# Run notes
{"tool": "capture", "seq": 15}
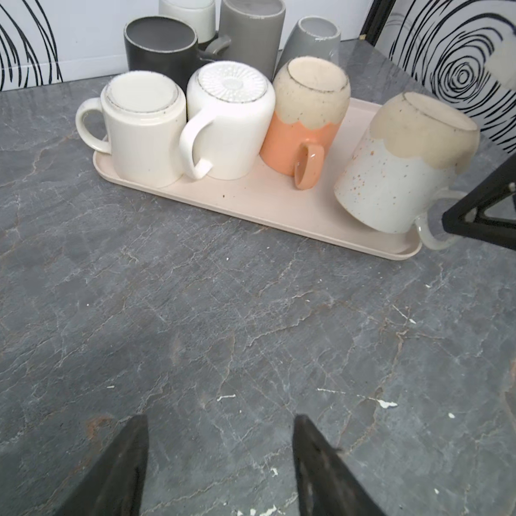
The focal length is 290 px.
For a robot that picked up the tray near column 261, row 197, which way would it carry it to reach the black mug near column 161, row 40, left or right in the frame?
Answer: Left
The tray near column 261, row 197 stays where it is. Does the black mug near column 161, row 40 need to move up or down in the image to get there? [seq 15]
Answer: Down
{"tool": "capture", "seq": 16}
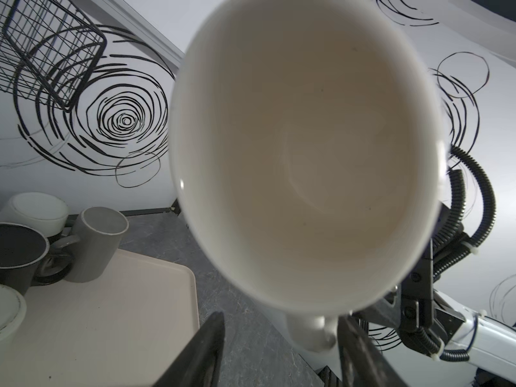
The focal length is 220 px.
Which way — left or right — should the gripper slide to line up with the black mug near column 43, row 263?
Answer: Left
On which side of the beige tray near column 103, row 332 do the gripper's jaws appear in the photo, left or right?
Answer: Right
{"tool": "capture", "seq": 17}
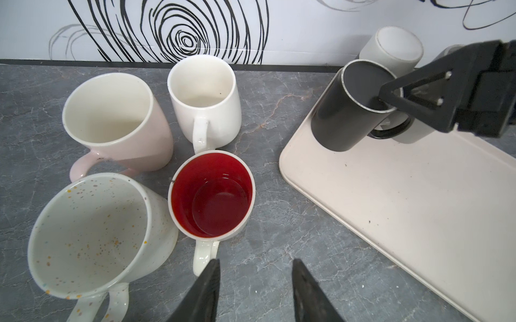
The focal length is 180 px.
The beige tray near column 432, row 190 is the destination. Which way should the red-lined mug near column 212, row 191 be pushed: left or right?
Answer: Right
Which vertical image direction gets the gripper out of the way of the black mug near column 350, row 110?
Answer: Down
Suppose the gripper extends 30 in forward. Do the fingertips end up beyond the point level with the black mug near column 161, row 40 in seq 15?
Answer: Yep
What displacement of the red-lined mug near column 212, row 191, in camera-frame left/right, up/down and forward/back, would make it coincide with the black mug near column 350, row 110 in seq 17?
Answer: 7.0 in right; 3.8 in up; 1.0 in back
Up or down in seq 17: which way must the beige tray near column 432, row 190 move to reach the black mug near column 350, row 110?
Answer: Up
